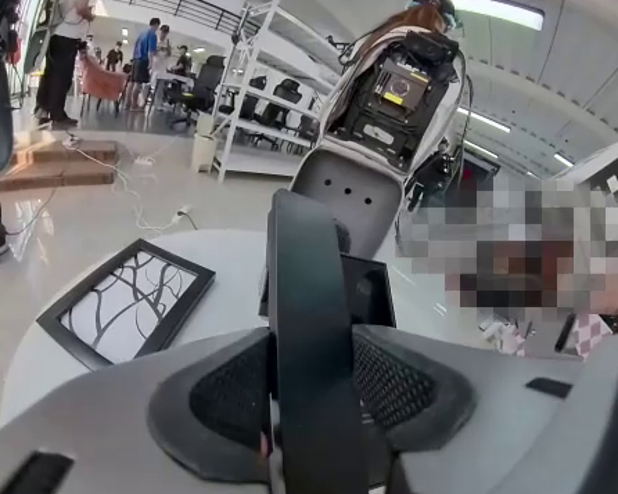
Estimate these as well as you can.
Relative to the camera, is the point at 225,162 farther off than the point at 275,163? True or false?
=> false
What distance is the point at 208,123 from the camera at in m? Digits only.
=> 1.97
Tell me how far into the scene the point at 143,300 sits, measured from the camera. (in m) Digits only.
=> 0.17
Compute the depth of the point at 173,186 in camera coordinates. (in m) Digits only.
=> 1.64
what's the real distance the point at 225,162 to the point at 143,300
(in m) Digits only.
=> 2.21
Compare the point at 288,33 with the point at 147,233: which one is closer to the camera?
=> point at 147,233
